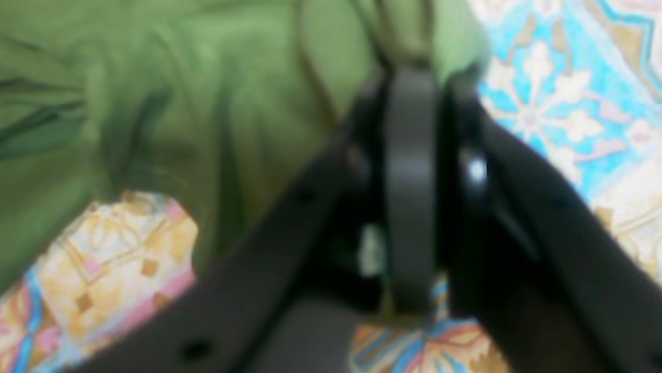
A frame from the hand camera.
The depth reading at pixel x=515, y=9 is 24.0 centimeters.
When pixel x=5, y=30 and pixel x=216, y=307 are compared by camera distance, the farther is pixel x=5, y=30.
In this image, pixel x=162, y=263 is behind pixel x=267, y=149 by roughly 4.5 centimeters.
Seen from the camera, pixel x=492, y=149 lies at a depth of 9.3 centimeters.
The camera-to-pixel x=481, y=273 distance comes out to 9.6 centimeters.
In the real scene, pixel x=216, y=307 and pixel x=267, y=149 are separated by 16.2 centimeters, point to point.
